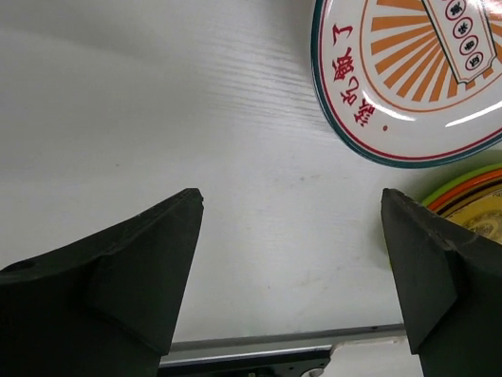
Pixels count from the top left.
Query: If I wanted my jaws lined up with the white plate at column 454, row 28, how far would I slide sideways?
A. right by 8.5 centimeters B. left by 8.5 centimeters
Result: A
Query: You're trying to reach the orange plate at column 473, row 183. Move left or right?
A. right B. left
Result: A
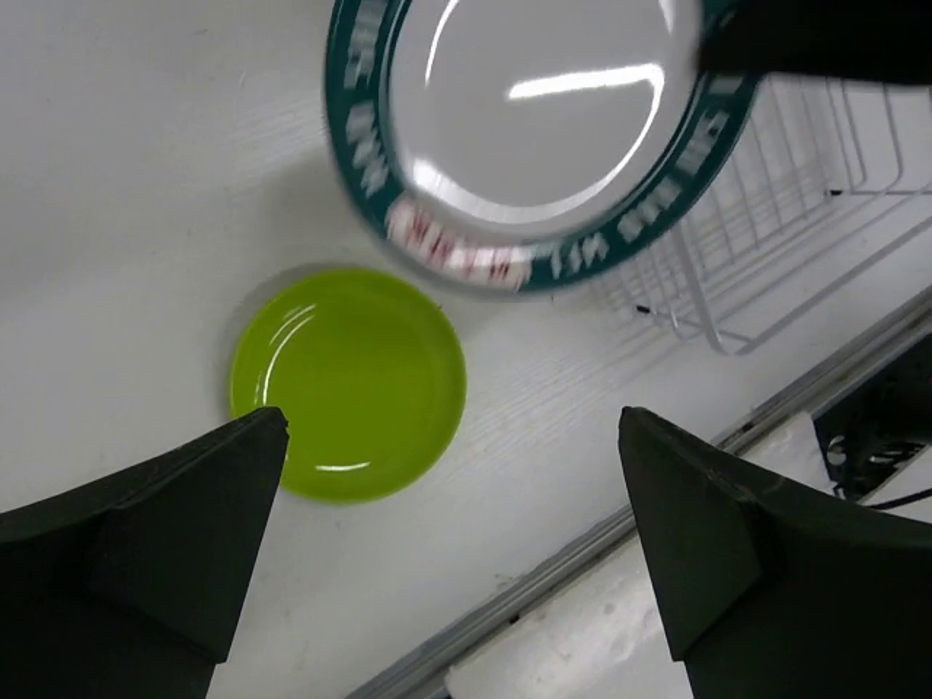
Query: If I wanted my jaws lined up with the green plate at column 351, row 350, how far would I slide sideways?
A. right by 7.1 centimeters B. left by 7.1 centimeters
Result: B
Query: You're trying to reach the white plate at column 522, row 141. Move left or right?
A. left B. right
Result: B
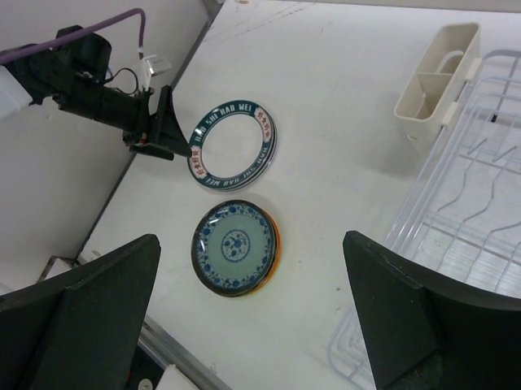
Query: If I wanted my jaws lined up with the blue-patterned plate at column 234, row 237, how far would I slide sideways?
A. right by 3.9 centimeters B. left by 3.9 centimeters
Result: B
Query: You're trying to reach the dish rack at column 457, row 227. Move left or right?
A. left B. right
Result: B
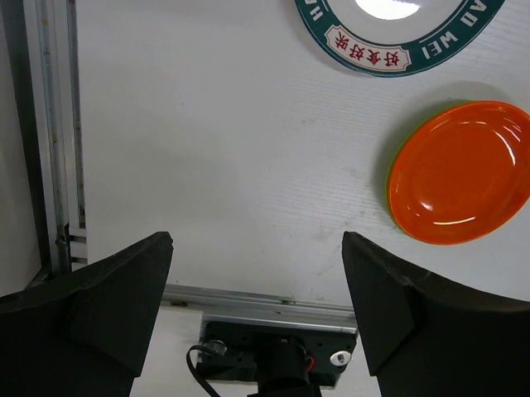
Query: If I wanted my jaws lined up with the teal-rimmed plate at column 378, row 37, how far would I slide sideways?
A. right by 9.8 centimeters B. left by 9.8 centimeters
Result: A
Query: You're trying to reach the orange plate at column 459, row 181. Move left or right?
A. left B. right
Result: B
